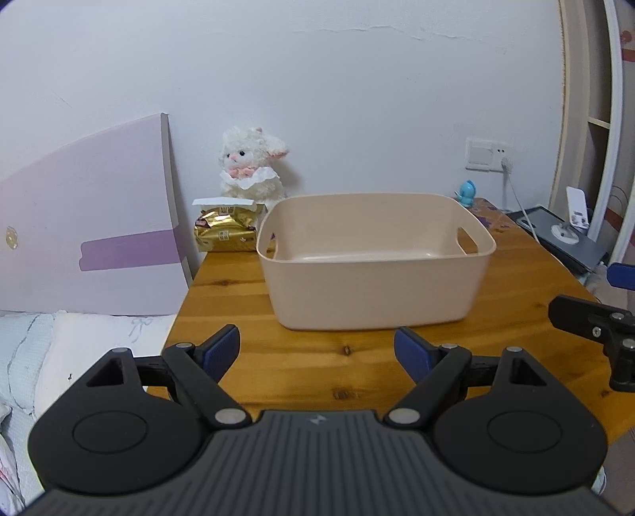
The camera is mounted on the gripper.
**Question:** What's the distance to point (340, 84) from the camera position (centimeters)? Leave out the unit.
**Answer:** 61.8

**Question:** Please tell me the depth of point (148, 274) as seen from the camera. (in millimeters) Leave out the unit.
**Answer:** 714

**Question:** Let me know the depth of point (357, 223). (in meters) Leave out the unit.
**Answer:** 0.498

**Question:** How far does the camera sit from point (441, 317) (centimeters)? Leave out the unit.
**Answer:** 35.5

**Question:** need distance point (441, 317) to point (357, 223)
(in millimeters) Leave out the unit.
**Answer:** 218

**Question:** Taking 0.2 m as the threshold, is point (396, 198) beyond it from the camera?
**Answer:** Yes

